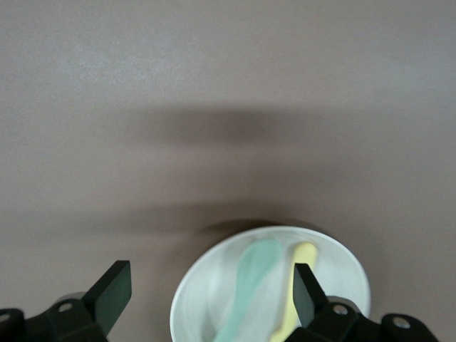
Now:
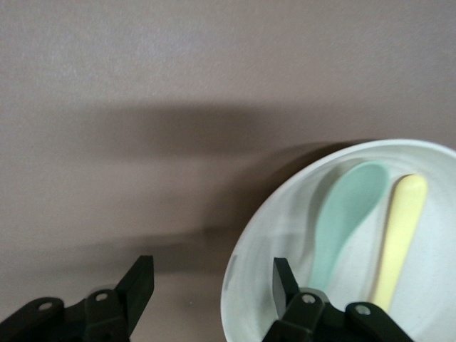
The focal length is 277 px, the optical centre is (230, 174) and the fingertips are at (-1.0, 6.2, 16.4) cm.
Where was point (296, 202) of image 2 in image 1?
[226, 257]
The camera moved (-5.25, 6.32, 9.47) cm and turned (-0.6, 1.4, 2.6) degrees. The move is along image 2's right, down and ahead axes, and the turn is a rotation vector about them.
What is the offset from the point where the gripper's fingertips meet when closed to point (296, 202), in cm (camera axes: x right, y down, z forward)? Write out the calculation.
In image 1: (226, 257)
Lens distortion: small
Corrected for the turn = (226, 257) rotated by (0.6, -1.4, -2.6) degrees = (223, 254)
Disparity in x = 223 - 296 = -73 px
Pixels from centre = 223 - 230 = -7 px
Depth = (focal length · move right - pixels from centre · move ahead) / disparity = (277 · (-5.25) - (-7) · 9.47) / (-73) = (-1454.25 - (-66.29)) / (-73) = -1387.96 / (-73) = 19.0 cm
Right of the camera = (x - centre x) · depth / focal length = (296 - 230) · 19.0 / 277 = 4.5 cm
Down from the camera = (y - centre y) · depth / focal length = (202 - 174) · 19.0 / 277 = 1.9 cm
Offset = (right, down, depth) - fingertips = (4.5, 1.9, 19.0) - (-1.0, 6.2, 16.4) = (5.5, -4.3, 2.6) cm
Between the fingers? no
